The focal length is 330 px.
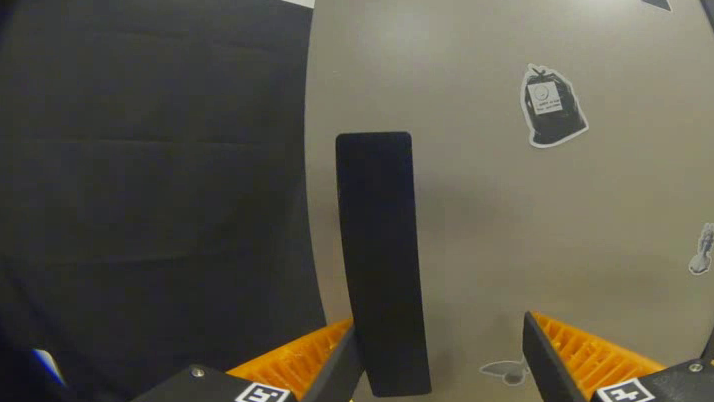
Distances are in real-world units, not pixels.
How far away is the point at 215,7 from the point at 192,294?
1094 millimetres

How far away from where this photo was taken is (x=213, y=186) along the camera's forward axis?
95.3 centimetres

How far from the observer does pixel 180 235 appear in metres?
0.88

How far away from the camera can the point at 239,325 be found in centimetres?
95.3

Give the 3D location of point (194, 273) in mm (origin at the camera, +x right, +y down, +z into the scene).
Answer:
(-514, 251, 898)

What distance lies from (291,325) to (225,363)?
299 millimetres

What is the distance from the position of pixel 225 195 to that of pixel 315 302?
0.50m

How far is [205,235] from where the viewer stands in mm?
929

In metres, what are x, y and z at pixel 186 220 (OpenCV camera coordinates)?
(-0.525, 0.073, 0.896)

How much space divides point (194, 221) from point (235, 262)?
192 millimetres

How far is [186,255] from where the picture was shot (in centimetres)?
88.9

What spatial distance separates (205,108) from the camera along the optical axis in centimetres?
94.0

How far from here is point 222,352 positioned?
35.14 inches

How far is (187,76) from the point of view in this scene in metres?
0.89

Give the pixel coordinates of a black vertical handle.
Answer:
(383,262)
